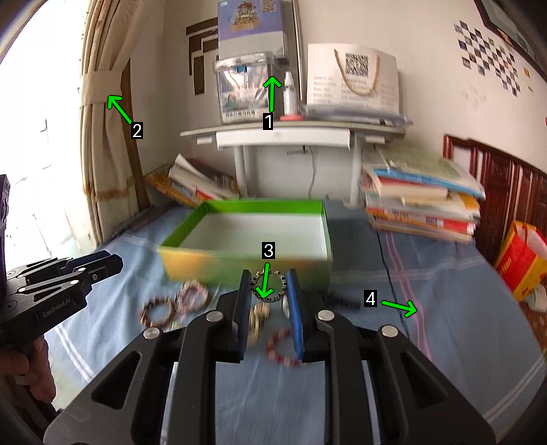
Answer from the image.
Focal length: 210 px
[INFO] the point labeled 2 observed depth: 351 mm.
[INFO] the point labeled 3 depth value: 122 mm.
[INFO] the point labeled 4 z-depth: 243 mm.
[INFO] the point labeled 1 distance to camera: 418 mm.
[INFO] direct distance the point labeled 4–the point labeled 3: 267 mm.
